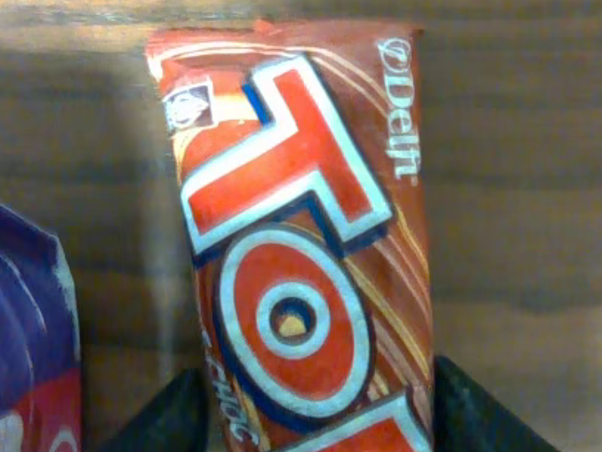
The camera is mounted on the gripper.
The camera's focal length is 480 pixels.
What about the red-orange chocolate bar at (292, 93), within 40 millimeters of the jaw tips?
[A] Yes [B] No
[B]
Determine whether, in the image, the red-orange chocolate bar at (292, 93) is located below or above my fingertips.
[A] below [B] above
[B]
